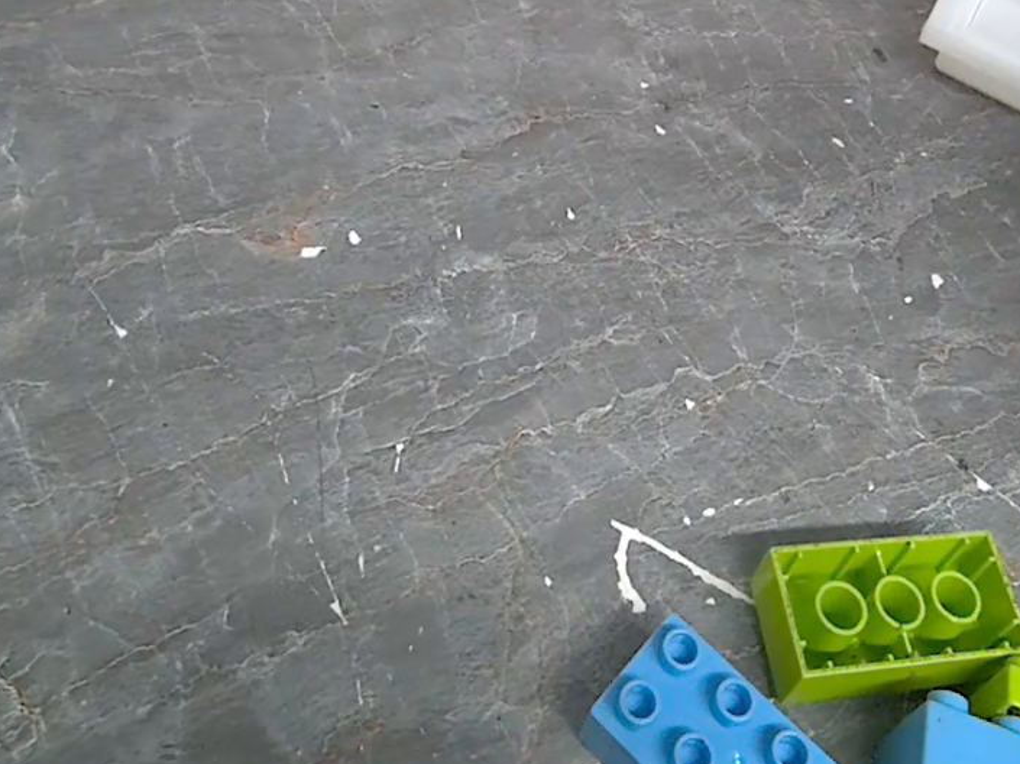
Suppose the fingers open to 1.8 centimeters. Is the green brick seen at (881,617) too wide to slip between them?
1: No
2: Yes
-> 2
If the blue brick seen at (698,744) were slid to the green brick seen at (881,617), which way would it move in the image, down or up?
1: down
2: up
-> 2
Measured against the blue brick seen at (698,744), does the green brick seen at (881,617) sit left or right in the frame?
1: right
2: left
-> 1
